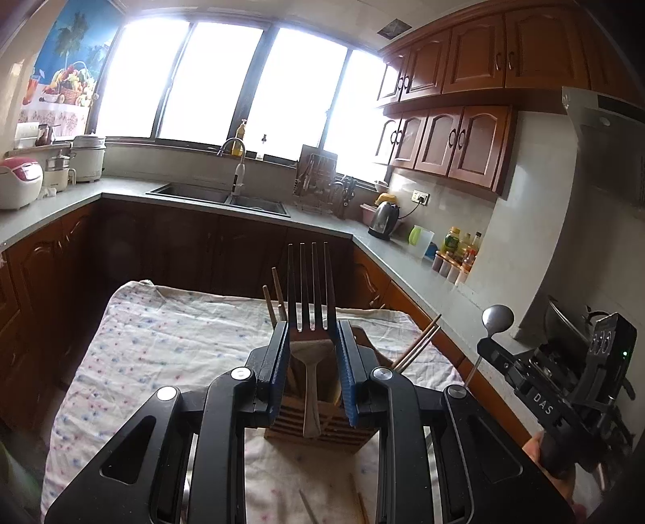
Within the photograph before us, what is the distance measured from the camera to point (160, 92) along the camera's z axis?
4.352ft

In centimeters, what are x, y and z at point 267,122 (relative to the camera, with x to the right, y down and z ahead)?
(-32.2, -108.1, 165.5)

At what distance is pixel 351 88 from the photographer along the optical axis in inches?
65.62

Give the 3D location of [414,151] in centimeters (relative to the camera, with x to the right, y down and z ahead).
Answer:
(62.9, -67.9, 129.7)

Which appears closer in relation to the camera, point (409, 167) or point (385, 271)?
point (385, 271)

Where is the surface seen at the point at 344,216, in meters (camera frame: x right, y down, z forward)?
(0.237, -0.336, 1.716)

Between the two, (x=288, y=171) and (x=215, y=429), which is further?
(x=288, y=171)

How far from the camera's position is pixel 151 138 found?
1.463 m

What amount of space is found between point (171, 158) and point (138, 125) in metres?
0.526

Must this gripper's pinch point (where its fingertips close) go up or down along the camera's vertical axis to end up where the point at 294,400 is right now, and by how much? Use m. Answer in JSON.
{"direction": "down", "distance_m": 0.116}

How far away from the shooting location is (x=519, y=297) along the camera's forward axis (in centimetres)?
66.3

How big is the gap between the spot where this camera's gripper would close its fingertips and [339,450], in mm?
290

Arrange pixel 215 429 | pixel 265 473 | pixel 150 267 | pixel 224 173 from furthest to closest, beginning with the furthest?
1. pixel 224 173
2. pixel 150 267
3. pixel 265 473
4. pixel 215 429

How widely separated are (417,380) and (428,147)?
1.243 m

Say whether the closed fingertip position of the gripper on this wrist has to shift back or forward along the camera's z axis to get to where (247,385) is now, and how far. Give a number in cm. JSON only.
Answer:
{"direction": "back", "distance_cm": 5.9}

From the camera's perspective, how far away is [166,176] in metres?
1.482

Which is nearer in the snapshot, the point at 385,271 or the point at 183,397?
the point at 183,397

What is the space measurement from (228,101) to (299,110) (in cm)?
55.6

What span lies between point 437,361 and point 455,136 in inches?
41.83

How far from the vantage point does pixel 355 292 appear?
1232 mm

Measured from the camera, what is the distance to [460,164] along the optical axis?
955mm

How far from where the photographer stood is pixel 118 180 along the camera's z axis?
123.4cm

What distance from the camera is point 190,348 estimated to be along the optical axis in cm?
39.6

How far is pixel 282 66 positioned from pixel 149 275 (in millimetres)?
1775

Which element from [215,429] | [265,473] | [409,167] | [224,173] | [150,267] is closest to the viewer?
[215,429]

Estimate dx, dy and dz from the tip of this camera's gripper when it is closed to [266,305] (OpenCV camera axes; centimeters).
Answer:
(-10.1, 6.1, 43.5)

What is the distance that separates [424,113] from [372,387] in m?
1.630
